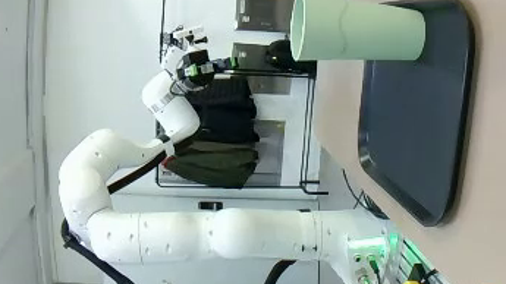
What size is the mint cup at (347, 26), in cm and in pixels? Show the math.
Actual span ≈ 16.7 cm
Endpoints: (291, 26), (424, 26)
Span in the image = 424 - 291 = 133 px
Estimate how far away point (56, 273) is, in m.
4.153
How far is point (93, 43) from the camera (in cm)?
377.2
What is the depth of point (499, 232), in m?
0.473
